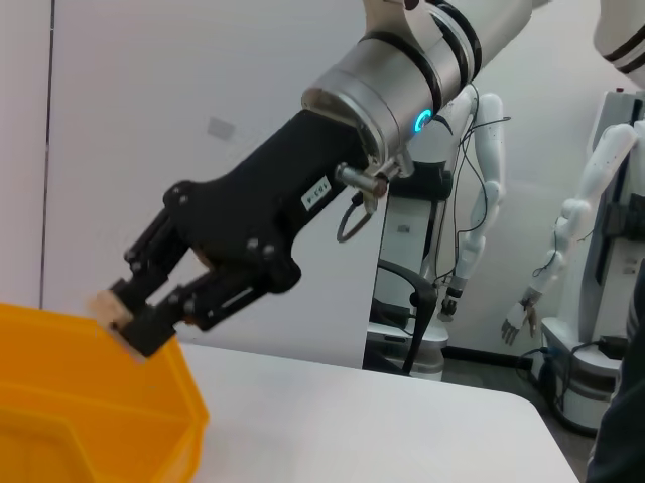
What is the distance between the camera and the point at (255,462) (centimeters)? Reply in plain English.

Measured from the camera, the point at (255,462) is 51.3 cm away.

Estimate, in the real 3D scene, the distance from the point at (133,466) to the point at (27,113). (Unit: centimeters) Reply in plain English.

As the crow flies, the point at (133,466) to the point at (27,113) is 40.4 cm.

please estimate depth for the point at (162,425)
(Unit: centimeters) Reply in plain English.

The camera sees the point at (162,425) at a depth of 44.9 cm.

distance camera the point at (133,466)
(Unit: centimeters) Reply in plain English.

The point at (133,466) has a depth from the camera of 45.6 cm.

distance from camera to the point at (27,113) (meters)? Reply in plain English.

The range from the camera to the point at (27,113) is 0.660 m.

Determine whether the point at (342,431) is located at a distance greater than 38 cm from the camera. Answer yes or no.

yes

